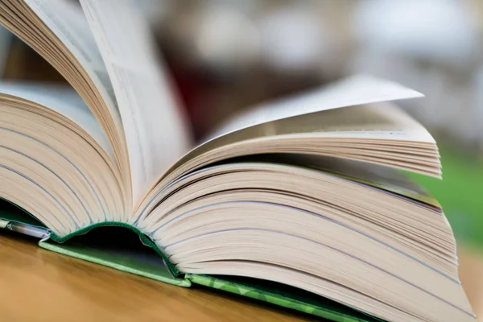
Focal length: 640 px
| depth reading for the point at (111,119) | 28.1 cm. |
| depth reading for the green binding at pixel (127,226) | 28.9 cm. |
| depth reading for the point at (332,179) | 26.4 cm. |
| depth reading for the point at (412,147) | 25.5 cm. |
